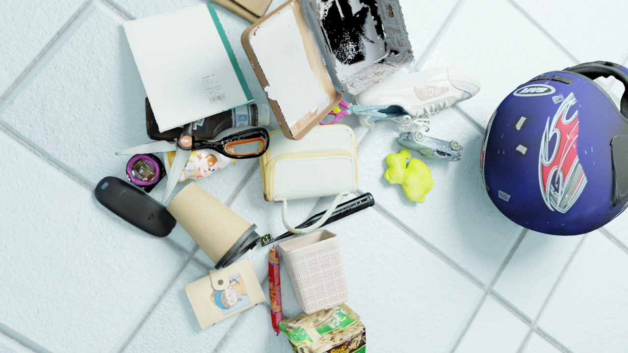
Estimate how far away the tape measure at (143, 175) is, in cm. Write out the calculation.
Edges: (131, 157), (158, 182)
Real size parallel to the image plane ≈ 5.9 cm
Size in pixels = √((158 − 131)² + (182 − 157)²) = 37 px
Focal length ≈ 450 px
Depth = focal length × real size ÷ size in pixels = 450 × 5.9 ÷ 37 = 71.8 cm
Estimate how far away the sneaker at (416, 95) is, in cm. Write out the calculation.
Edges: (355, 104), (479, 83)
Real size parallel to the image plane ≈ 22.3 cm
Size in pixels = √((479 − 355)² + (104 − 83)²) = 126 px
Depth = focal length × real size ÷ size in pixels = 450 × 22.3 ÷ 126 = 79.6 cm
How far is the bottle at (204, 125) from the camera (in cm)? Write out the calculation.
Edges: (145, 117), (269, 123)
Real size parallel to the image plane ≈ 20.3 cm
Size in pixels = √((269 − 145)² + (123 − 117)²) = 124 px
Depth = focal length × real size ÷ size in pixels = 450 × 20.3 ÷ 124 = 73.7 cm
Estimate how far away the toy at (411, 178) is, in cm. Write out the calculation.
Edges: (386, 156), (429, 191)
Real size parallel to the image plane ≈ 10.1 cm
Size in pixels = √((429 − 386)² + (191 − 156)²) = 55 px
Depth = focal length × real size ÷ size in pixels = 450 × 10.1 ÷ 55 = 82.6 cm
